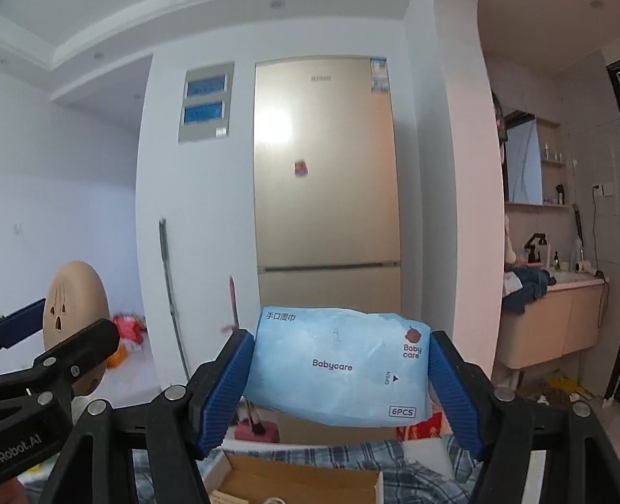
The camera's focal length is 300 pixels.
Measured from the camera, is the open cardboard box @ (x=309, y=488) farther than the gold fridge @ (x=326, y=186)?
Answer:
No.
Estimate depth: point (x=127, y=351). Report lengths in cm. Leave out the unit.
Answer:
235.5
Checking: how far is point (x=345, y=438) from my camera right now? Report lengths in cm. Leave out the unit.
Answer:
109.9
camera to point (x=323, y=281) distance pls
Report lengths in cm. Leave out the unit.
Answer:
105.0
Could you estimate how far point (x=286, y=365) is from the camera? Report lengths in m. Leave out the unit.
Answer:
0.105
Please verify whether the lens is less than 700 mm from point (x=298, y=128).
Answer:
No.
